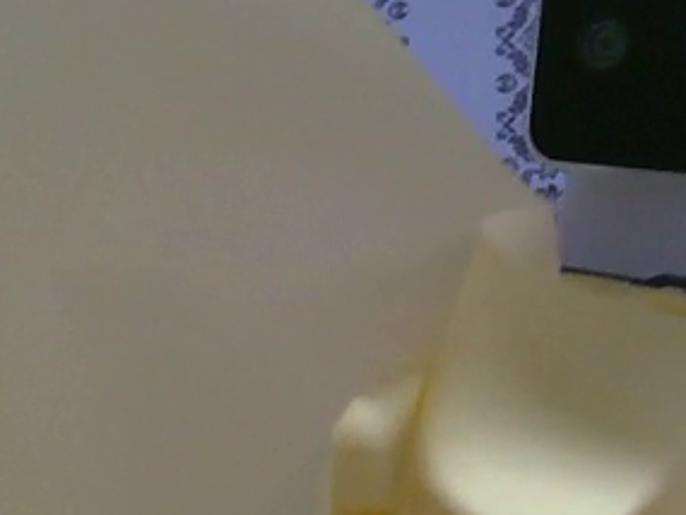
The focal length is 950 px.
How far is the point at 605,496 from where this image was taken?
0.335 feet

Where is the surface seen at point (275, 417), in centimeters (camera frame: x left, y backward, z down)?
(0.6, -8.9, 1.5)

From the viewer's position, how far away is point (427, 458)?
3.90 inches

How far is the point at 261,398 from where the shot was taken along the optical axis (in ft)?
0.29

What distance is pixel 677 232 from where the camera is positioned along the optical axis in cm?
18.1

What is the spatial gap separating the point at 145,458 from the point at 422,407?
0.03 metres

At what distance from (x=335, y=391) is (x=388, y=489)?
15mm

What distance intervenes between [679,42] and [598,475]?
3.54 inches

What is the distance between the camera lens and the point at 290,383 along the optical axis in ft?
0.30

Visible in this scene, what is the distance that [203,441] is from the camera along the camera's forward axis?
8.6 centimetres

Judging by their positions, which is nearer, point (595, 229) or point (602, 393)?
point (602, 393)

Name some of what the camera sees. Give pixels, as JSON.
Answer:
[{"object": "sheet", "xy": [73, 287]}]

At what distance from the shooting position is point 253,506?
8.6 cm

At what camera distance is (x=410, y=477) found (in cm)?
10.0

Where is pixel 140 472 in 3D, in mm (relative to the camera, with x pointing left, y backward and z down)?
(18, -83, 19)
